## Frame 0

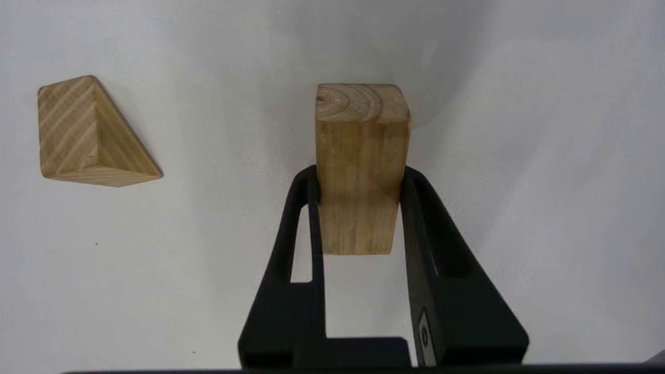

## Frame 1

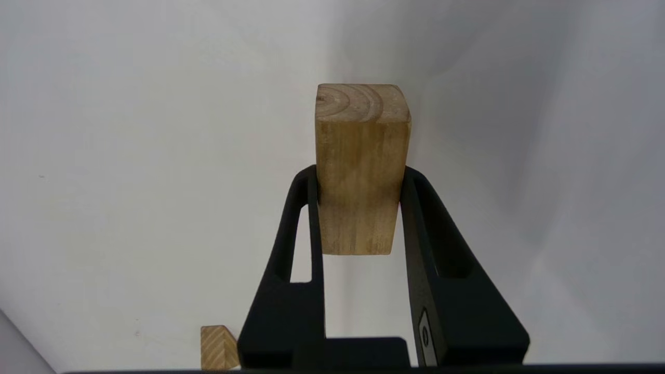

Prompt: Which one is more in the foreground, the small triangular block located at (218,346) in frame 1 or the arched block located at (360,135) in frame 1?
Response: The arched block

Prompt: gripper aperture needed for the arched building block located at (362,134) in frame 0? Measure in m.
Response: 0.028 metres

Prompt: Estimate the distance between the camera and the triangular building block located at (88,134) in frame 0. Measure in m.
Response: 0.121 metres

